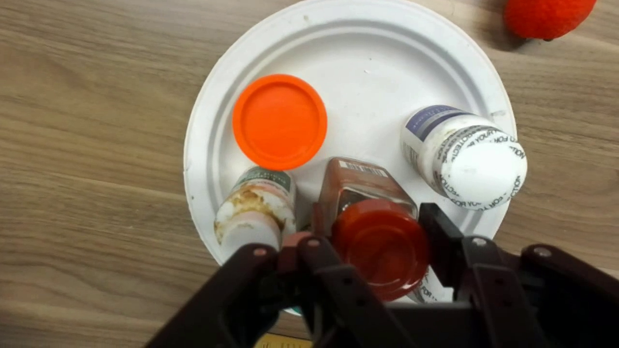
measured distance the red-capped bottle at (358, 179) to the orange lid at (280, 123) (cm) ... 5.1
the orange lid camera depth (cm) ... 18.9
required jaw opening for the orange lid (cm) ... 5.1
